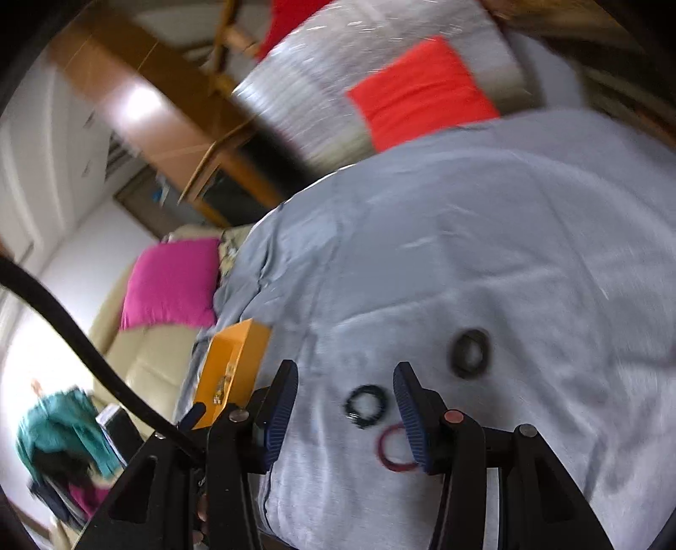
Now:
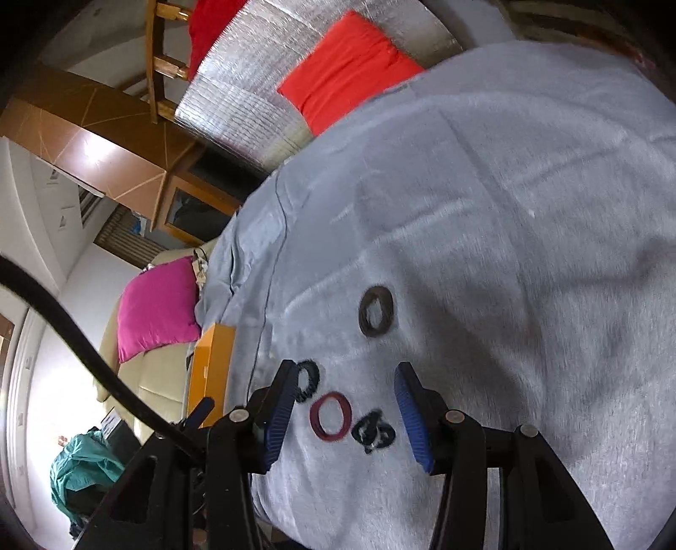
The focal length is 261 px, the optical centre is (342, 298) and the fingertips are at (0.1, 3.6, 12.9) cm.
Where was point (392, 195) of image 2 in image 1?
[480, 240]
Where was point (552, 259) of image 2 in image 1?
[617, 337]
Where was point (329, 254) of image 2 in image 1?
[403, 280]
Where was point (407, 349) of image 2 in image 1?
[494, 394]
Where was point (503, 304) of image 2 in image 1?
[582, 368]
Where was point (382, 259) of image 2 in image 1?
[473, 302]
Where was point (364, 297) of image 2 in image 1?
[456, 337]
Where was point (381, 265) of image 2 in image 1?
[471, 308]
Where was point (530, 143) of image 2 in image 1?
[610, 229]
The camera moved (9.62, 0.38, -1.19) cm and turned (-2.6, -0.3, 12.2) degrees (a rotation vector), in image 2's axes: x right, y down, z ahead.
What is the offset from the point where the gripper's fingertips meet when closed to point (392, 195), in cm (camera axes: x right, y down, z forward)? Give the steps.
Same point in image 1: (480, 240)
Lens distortion: too large to triangulate
Depth by eye ≈ 30.4 cm
Right of the camera ≈ 6.3 cm
Down from the camera ≈ -12.8 cm
From the fingertips = (right, down, depth) − fingertips = (6.3, -12.8, 30.4) − (0.1, 3.6, 12.9) = (6.2, -16.4, 17.5) cm
If I closed now, would that point be between the fingertips? no
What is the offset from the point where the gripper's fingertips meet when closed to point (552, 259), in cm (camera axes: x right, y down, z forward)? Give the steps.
Same point in image 1: (617, 337)
Lens distortion: too large to triangulate
Depth by eye ≈ 13.8 cm
Right of the camera ≈ 14.8 cm
Down from the camera ≈ -2.8 cm
From the fingertips = (right, down, depth) − fingertips = (14.8, -2.8, 13.8) − (0.1, 3.6, 12.9) = (14.7, -6.4, 0.9) cm
If I closed now, would that point be between the fingertips? no
